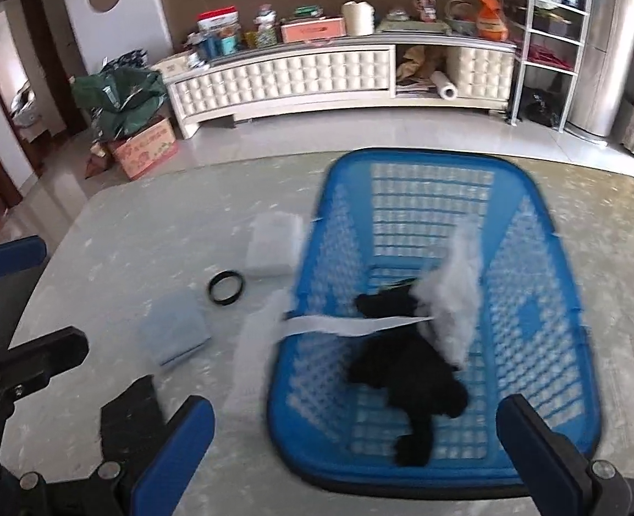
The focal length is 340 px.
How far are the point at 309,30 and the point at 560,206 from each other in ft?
4.371

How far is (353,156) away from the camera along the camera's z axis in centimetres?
29.4

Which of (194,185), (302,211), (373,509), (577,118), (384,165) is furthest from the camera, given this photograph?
(577,118)

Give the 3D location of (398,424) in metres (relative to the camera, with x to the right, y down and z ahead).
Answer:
(0.068, 0.142, 0.257)

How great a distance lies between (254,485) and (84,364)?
29.1 centimetres

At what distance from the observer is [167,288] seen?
1.382 ft

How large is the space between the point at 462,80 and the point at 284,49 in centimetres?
84.8

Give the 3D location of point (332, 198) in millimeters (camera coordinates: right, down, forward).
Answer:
(12, -48, 270)

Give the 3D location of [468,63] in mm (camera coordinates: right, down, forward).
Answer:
(678, -956, 1295)

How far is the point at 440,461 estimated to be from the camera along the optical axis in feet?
0.756

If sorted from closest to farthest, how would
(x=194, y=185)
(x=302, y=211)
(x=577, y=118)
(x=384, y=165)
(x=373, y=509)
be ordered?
(x=373, y=509)
(x=384, y=165)
(x=302, y=211)
(x=194, y=185)
(x=577, y=118)

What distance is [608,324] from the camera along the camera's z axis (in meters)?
0.280

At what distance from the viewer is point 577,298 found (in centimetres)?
17.3

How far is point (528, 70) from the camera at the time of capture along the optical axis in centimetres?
133.7

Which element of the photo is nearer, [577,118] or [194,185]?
[194,185]

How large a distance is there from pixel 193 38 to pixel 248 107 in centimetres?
56.3

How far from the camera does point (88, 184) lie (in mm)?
1735

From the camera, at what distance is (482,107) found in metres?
1.444

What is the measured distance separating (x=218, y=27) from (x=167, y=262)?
1452mm

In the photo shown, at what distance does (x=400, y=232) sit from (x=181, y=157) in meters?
1.550

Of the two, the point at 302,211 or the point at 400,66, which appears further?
the point at 400,66

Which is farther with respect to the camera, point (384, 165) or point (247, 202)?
point (247, 202)

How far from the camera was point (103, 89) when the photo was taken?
4.330 ft
